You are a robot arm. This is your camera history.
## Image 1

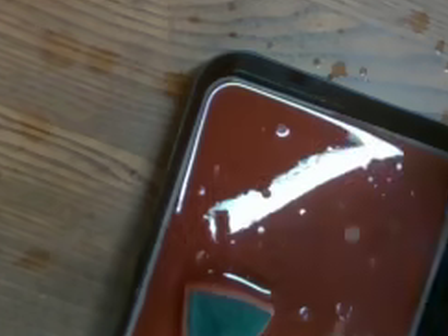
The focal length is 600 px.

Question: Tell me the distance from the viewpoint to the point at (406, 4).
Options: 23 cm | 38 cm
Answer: 38 cm

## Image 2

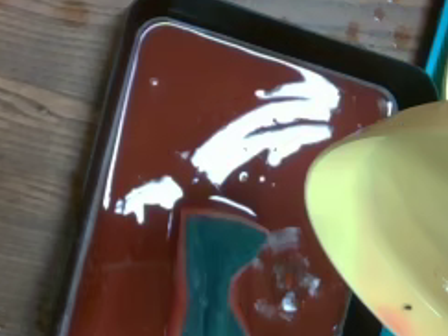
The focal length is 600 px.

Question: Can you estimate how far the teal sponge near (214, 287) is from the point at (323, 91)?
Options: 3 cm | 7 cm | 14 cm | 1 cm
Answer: 14 cm

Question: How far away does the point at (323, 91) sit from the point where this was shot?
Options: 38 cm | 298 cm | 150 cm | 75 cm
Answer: 38 cm

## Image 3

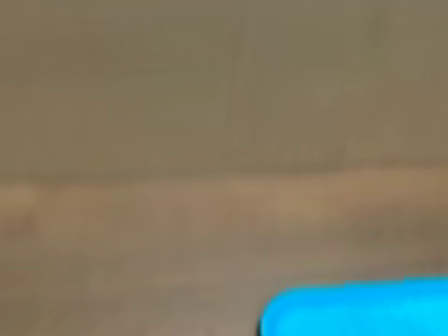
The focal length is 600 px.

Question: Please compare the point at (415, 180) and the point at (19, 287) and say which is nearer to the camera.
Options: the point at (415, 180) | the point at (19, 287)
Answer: the point at (19, 287)

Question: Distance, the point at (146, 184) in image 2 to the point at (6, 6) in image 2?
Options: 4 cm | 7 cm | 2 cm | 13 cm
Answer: 13 cm

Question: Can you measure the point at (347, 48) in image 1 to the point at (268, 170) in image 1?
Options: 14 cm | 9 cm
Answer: 9 cm

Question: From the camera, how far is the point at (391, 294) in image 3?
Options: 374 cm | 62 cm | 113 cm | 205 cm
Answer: 62 cm

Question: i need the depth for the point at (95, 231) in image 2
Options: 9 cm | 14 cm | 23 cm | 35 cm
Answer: 35 cm

